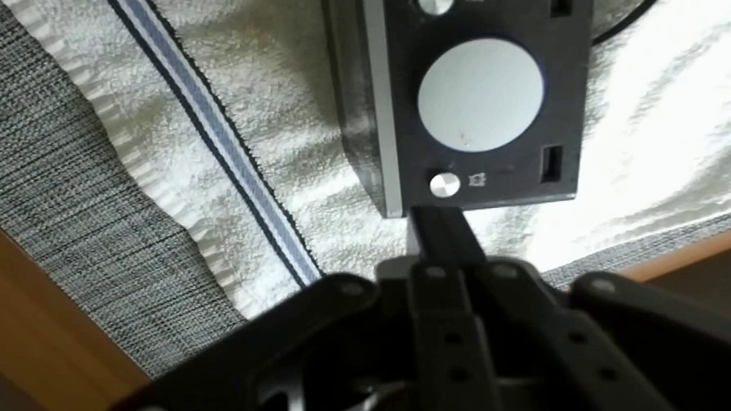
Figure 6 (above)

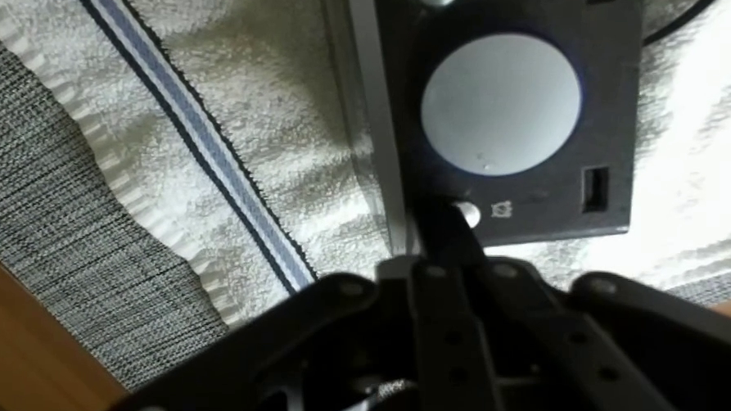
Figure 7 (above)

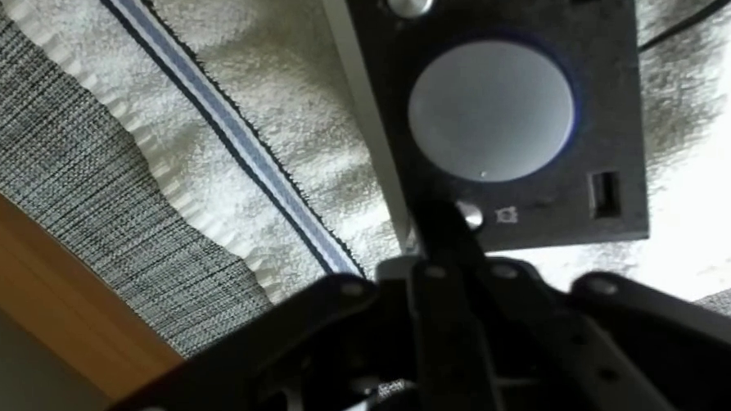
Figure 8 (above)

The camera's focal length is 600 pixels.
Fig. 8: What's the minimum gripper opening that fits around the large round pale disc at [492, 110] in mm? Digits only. 39
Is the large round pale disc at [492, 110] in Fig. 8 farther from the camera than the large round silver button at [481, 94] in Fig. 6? no
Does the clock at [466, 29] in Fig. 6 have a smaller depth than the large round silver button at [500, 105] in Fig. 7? no
